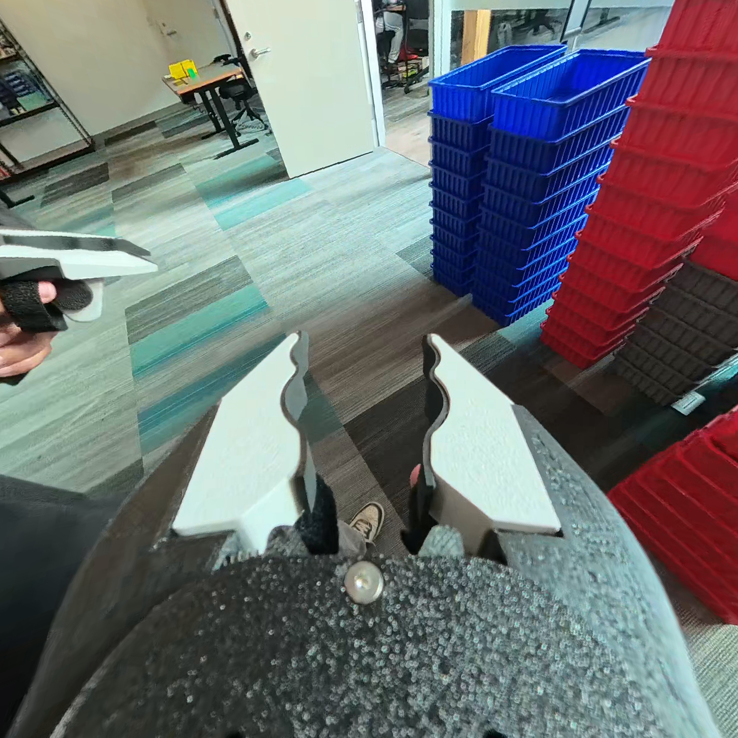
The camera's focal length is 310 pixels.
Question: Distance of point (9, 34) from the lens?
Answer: 439 cm.

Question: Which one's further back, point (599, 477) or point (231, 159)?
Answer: Point (231, 159).

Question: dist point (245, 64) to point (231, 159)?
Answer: 106 cm.

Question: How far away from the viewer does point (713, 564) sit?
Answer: 79 cm.

